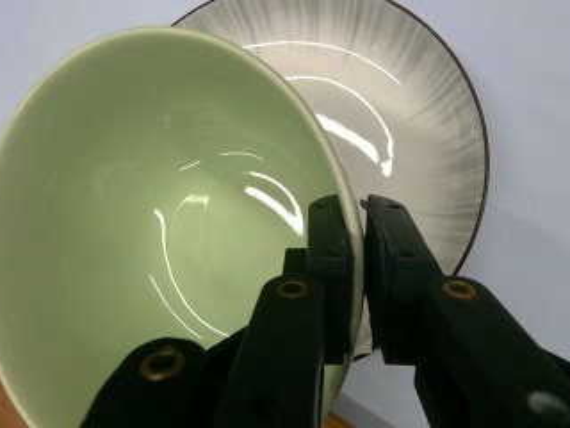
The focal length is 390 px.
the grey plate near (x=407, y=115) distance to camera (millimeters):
183
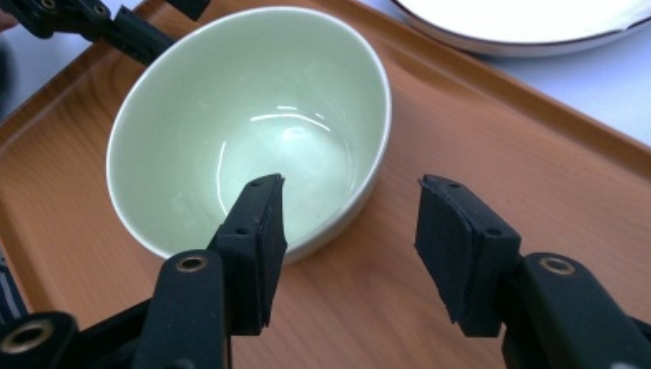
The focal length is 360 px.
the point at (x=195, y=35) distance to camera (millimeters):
169
